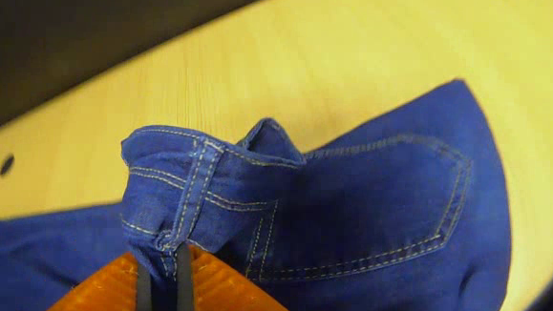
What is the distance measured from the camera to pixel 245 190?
0.169m

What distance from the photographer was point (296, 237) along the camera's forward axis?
16.4cm

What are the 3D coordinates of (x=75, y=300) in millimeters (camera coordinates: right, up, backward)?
(-60, -60, -78)

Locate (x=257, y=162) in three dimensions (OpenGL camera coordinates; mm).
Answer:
(-10, -4, -169)

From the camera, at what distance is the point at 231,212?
0.167m

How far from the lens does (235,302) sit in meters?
0.092

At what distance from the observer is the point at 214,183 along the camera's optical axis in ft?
0.534

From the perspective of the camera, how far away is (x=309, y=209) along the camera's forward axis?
170 millimetres

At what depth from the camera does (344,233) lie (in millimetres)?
158

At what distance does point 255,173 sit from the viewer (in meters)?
0.170

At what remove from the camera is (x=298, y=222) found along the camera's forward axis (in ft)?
0.549

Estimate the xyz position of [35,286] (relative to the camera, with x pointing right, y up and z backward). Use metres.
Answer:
(-0.176, -0.135, -0.174)
